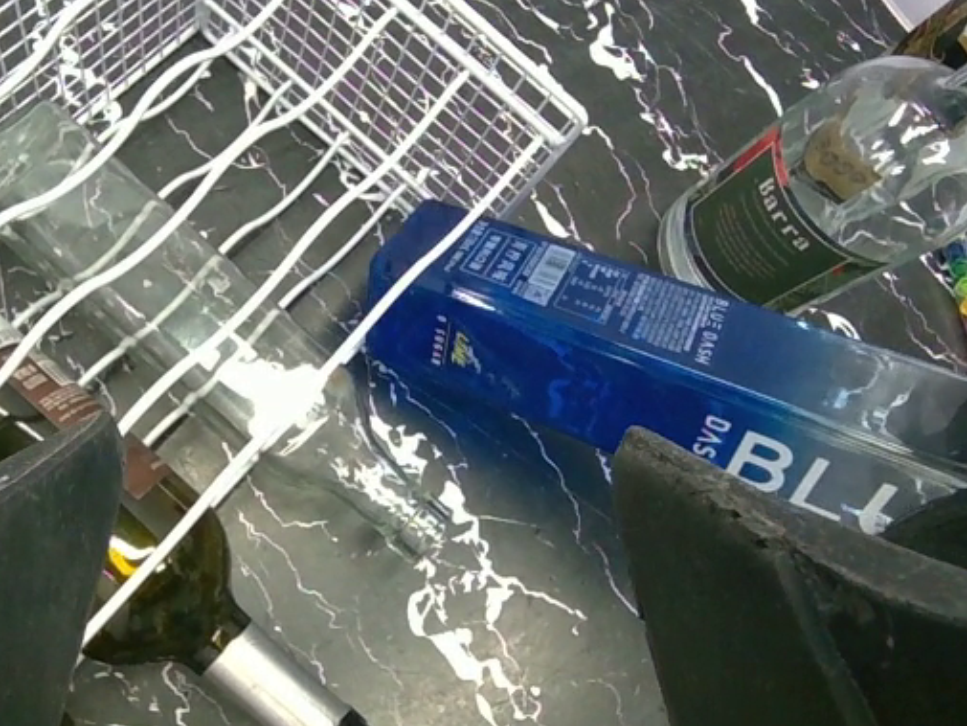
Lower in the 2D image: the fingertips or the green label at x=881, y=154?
the fingertips
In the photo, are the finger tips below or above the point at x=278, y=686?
above
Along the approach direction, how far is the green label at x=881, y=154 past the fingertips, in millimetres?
about 200 mm
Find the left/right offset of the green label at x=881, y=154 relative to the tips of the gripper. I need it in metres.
right: 0.218 m
